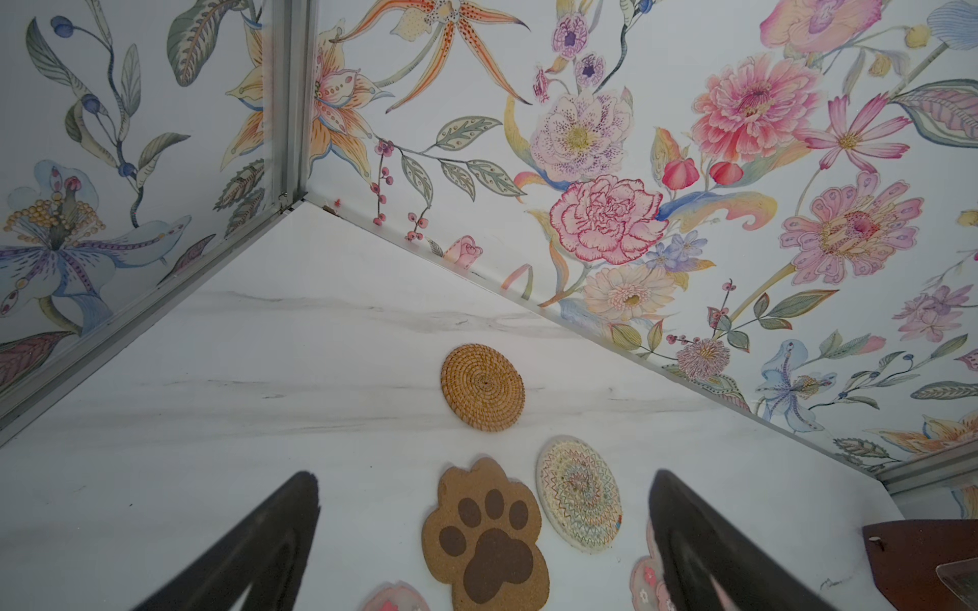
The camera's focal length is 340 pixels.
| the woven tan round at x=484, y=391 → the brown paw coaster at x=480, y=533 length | 14 cm |
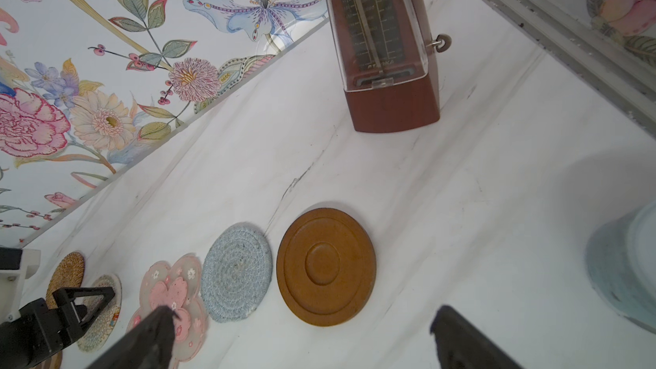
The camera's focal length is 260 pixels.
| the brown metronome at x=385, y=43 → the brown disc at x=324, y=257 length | 20 cm |
